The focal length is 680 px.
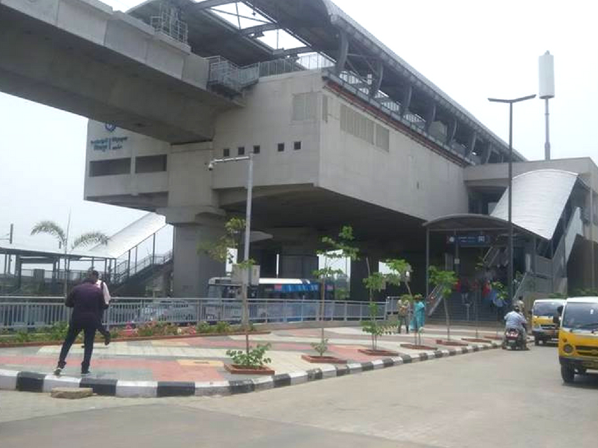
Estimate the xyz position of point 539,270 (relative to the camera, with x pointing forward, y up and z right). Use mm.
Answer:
(47330, -3205, 16746)

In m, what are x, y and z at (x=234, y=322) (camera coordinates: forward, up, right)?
(26.41, -3.85, -2.50)

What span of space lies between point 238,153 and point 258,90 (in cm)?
403

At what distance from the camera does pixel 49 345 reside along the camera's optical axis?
17.8 metres

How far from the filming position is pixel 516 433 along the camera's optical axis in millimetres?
9186

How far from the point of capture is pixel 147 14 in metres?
40.1

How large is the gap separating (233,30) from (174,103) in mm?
7497

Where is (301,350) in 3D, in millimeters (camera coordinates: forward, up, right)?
(20391, -3806, 85)

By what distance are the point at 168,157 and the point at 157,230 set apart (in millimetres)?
14160

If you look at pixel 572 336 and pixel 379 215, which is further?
pixel 379 215

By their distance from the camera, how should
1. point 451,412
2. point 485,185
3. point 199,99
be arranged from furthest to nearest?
point 485,185
point 199,99
point 451,412

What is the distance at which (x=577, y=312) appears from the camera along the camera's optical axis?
14896mm

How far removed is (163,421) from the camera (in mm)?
9109

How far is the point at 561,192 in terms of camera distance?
5451cm

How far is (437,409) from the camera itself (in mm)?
10909

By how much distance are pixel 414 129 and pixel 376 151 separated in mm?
6456

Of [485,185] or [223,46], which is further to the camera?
[485,185]

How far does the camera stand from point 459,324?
40.8 m

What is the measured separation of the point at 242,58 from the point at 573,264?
38665mm

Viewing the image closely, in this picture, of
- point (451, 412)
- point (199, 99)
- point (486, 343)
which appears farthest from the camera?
point (199, 99)

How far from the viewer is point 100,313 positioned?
1201 centimetres

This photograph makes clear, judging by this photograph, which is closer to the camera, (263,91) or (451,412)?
(451,412)

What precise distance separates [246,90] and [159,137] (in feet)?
20.4
